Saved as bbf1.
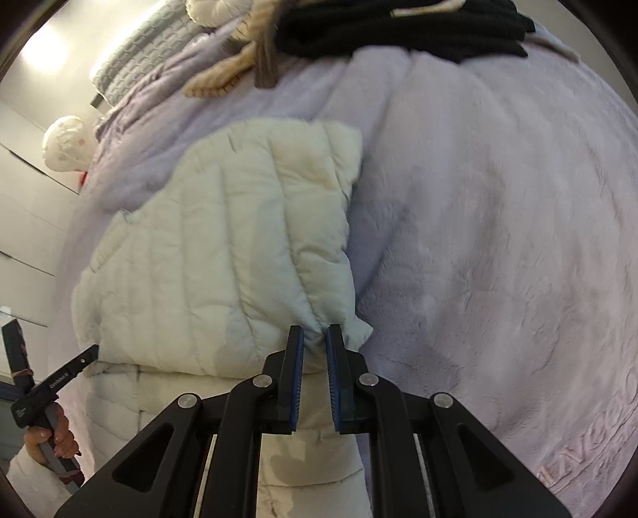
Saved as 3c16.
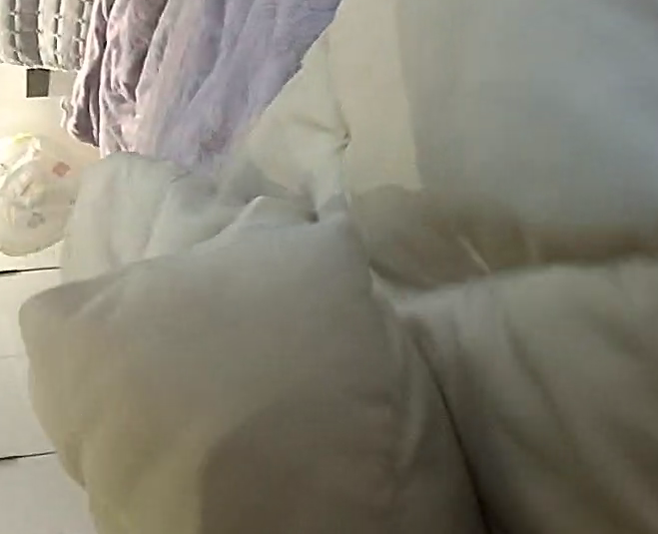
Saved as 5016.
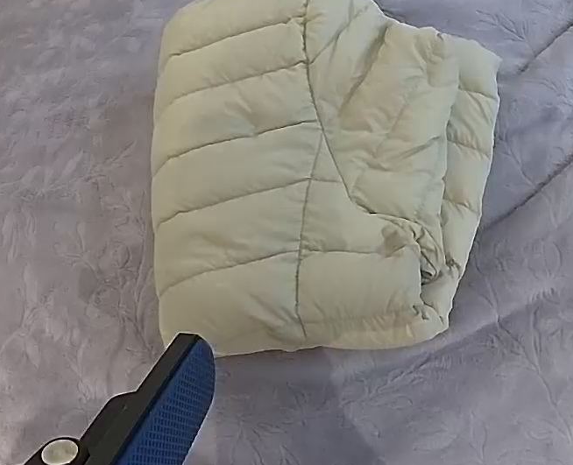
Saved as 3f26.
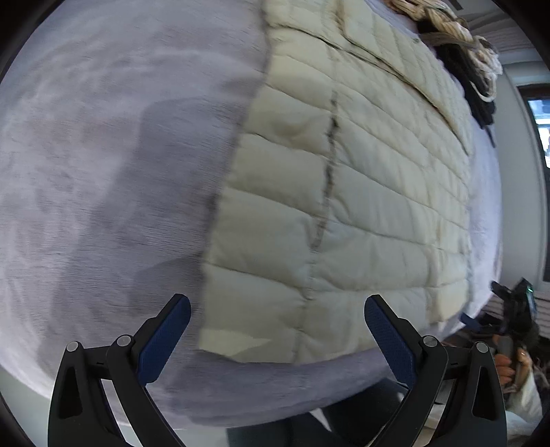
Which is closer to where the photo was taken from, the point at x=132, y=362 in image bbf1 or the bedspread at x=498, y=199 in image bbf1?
The bedspread at x=498, y=199 in image bbf1.

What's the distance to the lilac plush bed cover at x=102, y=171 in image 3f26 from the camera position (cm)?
10.4 centimeters.

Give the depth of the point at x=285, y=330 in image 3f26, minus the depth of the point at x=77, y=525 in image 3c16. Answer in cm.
-169.1 centimeters.

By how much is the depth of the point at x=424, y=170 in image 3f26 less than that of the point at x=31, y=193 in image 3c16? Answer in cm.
183.6 centimeters.

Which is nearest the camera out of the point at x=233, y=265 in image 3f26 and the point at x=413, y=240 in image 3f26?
The point at x=233, y=265 in image 3f26.

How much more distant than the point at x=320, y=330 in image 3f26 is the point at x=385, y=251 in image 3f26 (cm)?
2.4 centimeters.

